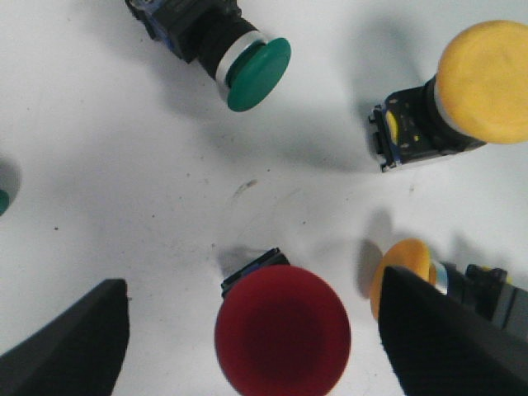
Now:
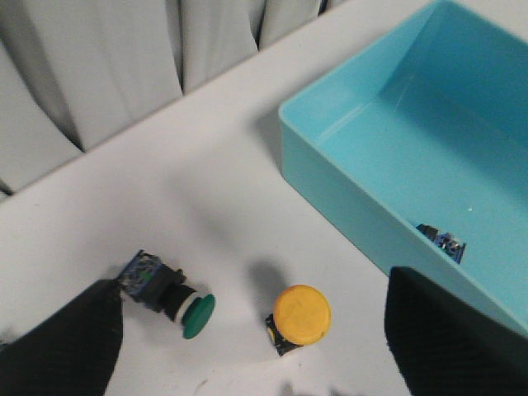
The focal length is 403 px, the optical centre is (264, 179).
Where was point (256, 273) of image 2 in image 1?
[367, 33]
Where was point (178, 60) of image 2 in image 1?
out of view
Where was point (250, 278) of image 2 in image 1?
[352, 38]
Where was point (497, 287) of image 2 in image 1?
out of view
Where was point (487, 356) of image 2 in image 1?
on the gripper
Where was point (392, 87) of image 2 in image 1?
out of view
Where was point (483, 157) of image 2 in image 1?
out of view
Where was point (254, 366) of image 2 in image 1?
[335, 177]
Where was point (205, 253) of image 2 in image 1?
out of view
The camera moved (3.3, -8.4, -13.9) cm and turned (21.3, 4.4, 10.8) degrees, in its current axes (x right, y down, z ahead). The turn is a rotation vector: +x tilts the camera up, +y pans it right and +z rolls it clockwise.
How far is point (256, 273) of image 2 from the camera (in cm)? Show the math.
In image 1: (367, 33)
Lens distortion: small
Corrected for the turn = (367, 33) rotated by (-21.3, -4.4, -10.8) degrees = (316, 177)
Disparity in y = 177 - 273 = -96 px
Pixels from centre = 177 - 179 = -2 px
Depth = (focal length * move down - pixels from centre * move ahead) / disparity = (403 * (-8.4) - (-2) * (-13.9)) / (-96) = (-3385.2 - 27.8) / (-96) = -3413 / (-96) = 35.6 cm
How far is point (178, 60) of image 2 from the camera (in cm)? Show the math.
In image 1: out of view, so can't triangulate
Estimated depth: about 40.7 cm
